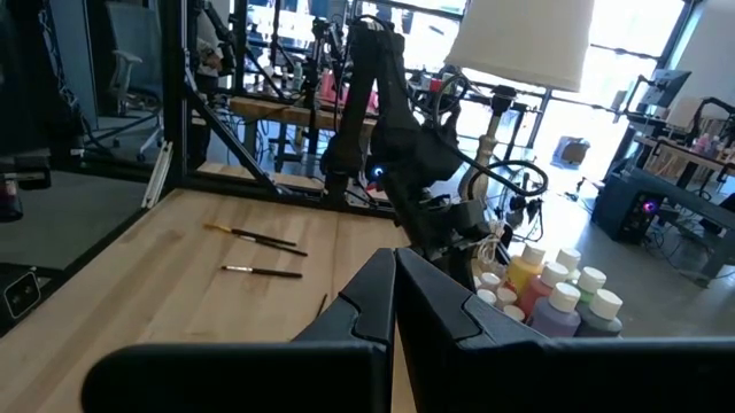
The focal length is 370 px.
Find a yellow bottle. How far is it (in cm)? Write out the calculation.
Pixel: (526, 263)
Endpoints: (511, 281), (541, 249)
Apparent size = sqrt((541 - 511)^2 + (281 - 249)^2) = 44 px
Actual size: about 5.9 cm
Depth = focal length * actual size / apparent size = 370 * 5.9 / 44 = 49.6 cm
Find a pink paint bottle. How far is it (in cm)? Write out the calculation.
Pixel: (555, 274)
Endpoints: (520, 307), (562, 265)
Apparent size = sqrt((562 - 520)^2 + (307 - 265)^2) = 59 px
Actual size: about 7.6 cm
Depth = focal length * actual size / apparent size = 370 * 7.6 / 59 = 47.7 cm
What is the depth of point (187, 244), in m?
0.650
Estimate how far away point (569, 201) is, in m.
4.034
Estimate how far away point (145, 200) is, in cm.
73.8
